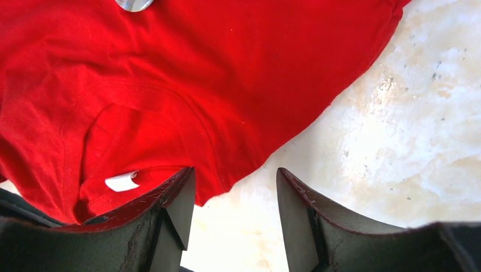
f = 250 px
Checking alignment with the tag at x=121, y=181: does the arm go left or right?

left

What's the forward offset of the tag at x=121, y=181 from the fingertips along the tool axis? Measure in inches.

1.0

